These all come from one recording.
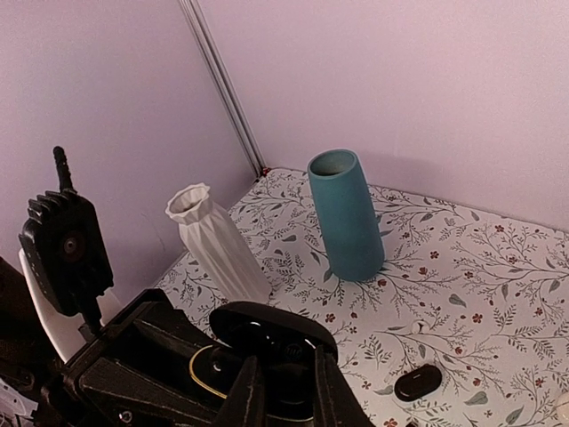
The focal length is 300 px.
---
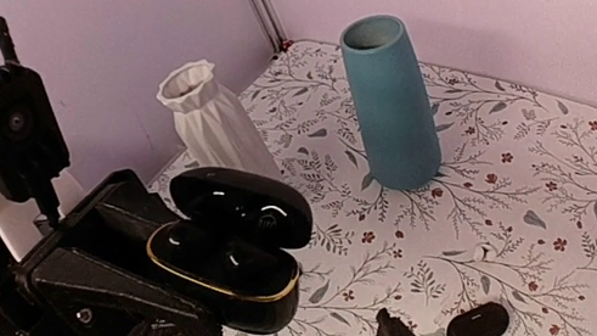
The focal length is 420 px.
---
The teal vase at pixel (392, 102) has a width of 8 centimetres.
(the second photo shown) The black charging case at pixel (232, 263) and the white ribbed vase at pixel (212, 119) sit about 32 centimetres from each other.
